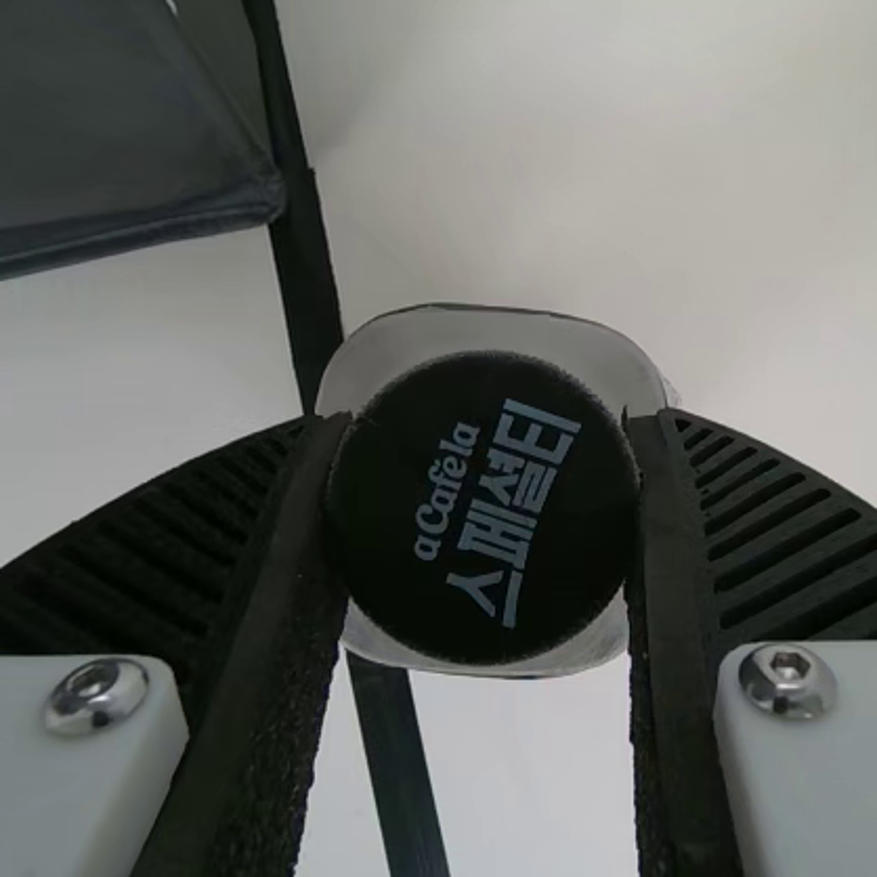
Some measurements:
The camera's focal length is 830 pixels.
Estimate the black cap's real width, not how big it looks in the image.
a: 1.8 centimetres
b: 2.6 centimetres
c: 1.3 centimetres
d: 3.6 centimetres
d
